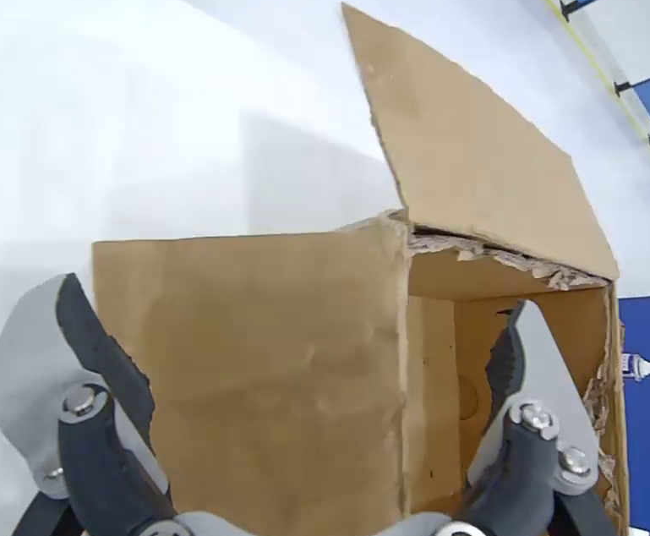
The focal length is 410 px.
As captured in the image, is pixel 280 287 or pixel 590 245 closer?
pixel 280 287

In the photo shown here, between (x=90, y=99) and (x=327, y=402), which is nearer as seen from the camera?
(x=327, y=402)

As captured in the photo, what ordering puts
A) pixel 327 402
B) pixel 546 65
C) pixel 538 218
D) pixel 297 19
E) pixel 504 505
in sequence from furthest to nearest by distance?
1. pixel 546 65
2. pixel 297 19
3. pixel 538 218
4. pixel 327 402
5. pixel 504 505

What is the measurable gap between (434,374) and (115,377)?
0.385 meters

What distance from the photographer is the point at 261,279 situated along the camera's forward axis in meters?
0.151

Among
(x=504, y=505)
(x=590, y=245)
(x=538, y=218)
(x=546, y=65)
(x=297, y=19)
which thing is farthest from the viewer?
(x=546, y=65)

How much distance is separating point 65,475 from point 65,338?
2.9 centimetres

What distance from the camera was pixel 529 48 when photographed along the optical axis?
8.618 ft

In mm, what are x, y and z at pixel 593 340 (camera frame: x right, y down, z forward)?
(236, 63, 352)

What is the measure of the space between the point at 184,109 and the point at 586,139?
3.654 meters

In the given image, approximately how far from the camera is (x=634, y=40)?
133.56 inches

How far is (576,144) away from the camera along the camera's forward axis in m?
2.975

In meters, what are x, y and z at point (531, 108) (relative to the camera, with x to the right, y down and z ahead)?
(1.264, -0.976, 2.520)

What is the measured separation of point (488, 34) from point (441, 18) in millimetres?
476

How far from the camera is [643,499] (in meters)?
0.980

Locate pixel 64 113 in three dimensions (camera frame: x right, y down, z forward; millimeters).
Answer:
(-148, -88, 225)

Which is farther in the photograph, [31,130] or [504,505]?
[31,130]

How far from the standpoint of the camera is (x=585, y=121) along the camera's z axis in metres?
3.186

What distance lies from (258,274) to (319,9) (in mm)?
1546

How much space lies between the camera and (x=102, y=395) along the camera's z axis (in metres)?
0.076

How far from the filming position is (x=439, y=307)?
43.9cm

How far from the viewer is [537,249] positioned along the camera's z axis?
0.251 metres

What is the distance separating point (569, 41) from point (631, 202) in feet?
5.349
